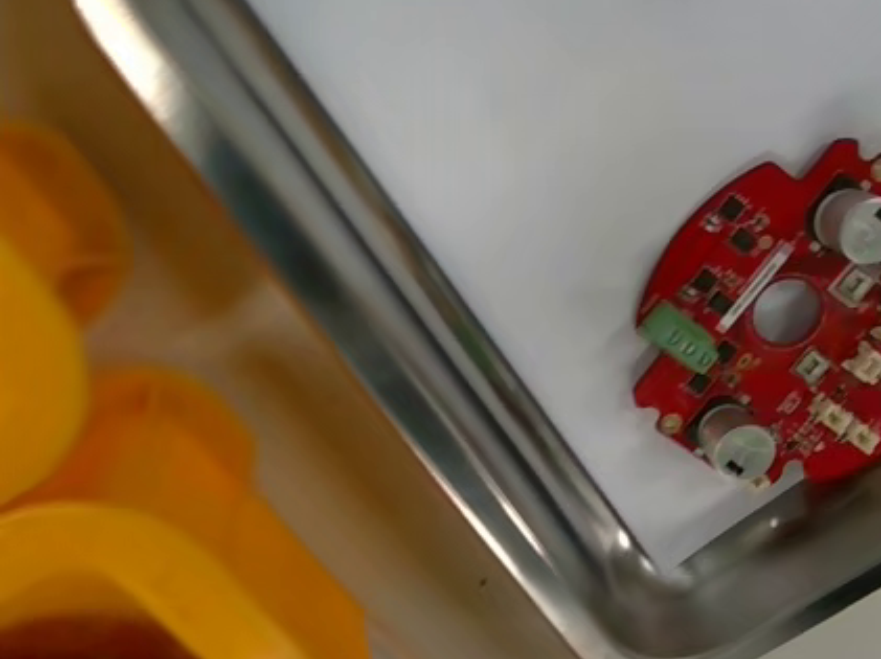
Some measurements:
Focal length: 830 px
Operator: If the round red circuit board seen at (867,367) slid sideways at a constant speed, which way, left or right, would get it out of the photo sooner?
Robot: Right.
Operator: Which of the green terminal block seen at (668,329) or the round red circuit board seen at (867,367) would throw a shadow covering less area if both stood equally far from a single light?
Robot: The green terminal block.
